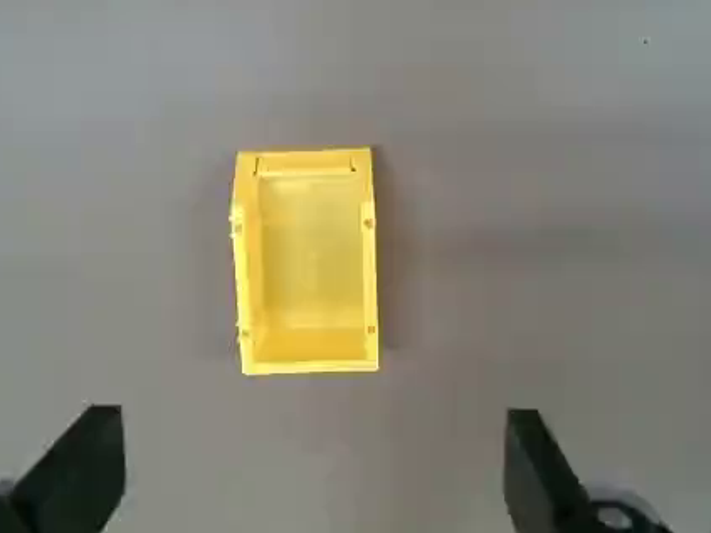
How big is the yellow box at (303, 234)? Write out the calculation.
Physical size ≈ 18.6 cm
Edges: (301, 152), (307, 372)
Apparent size = sqrt((307 - 301)^2 + (372 - 152)^2) = 220 px
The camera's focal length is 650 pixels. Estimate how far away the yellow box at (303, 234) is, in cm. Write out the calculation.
Distance from the camera = focal length * physical size / apparent size = 650 * 18.6 / 220 = 55.0 cm
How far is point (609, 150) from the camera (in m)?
0.582
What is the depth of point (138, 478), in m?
0.638
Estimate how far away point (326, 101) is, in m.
0.571
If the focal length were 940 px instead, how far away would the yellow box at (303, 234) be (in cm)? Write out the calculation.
Distance from the camera = focal length * physical size / apparent size = 940 * 18.6 / 220 = 79.5 cm
